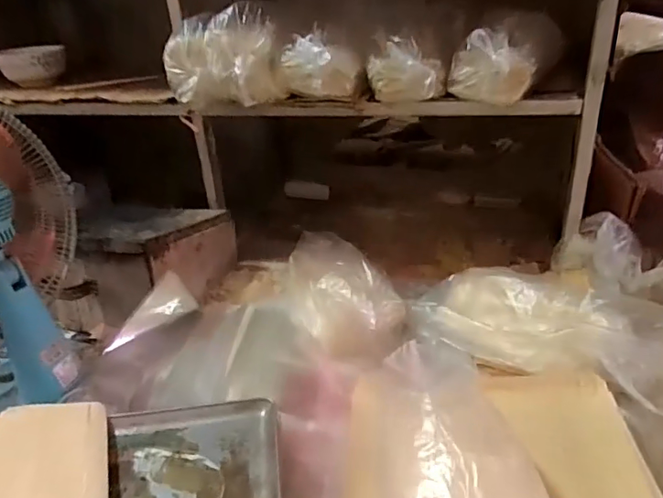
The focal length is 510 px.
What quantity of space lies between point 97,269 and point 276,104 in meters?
0.453

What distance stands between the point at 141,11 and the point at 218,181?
2.491ft

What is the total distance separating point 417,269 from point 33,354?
2.285 ft

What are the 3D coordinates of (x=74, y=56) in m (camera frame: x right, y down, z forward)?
(-0.771, -0.579, 1.543)

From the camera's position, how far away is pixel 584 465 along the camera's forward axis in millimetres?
589

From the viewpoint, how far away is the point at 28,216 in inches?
33.42

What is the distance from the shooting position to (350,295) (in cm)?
84.1

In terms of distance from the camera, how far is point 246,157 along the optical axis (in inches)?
60.90

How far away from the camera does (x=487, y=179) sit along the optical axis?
135.7 centimetres

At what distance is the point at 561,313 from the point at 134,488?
63.0 centimetres

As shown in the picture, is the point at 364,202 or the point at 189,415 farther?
the point at 364,202

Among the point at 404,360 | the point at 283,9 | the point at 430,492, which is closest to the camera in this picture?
the point at 430,492

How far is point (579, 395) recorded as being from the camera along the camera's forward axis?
0.679 metres

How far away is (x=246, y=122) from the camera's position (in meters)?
1.513

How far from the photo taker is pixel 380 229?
4.641 feet

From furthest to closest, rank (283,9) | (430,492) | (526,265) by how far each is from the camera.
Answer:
(283,9)
(526,265)
(430,492)

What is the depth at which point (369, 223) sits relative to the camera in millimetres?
1439

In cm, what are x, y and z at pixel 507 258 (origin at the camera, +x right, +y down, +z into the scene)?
(37.8, 2.1, 110.2)

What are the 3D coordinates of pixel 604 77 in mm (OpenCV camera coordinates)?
(429, -269, 806)

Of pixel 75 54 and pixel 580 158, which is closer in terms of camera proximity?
pixel 580 158

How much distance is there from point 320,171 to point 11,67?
0.823 m

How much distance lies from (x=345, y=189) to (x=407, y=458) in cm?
110.9
